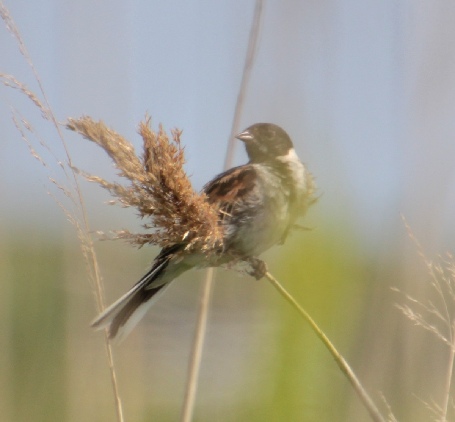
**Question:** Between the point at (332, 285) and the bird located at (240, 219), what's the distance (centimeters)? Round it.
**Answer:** 9 centimeters

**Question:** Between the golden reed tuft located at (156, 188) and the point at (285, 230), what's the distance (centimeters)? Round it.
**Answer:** 12 centimeters

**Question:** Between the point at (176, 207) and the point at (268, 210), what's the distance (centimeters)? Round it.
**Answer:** 11 centimeters

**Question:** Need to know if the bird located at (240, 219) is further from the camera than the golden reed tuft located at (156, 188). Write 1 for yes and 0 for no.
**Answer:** 1

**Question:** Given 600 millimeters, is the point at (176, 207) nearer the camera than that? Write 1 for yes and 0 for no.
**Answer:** 1

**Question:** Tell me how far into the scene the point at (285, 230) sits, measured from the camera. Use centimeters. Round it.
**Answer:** 44 centimeters

